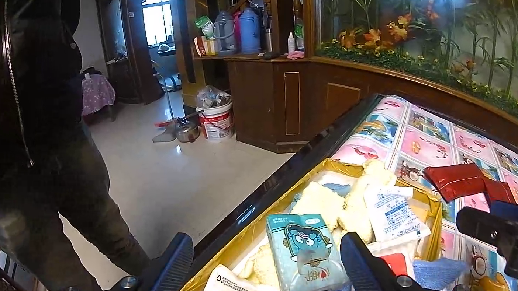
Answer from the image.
Is a gripper opening of 10 cm wide enough to fit around the white bucket at x=217, y=121?
Answer:
No.
Tell me the move, in the camera's own directions (left/right, up/down, forward/back), that brings the white bucket at x=217, y=121 to where the teal tissue pack at x=309, y=266 is.
Answer:
Right by 44 cm, down by 51 cm, back by 169 cm.
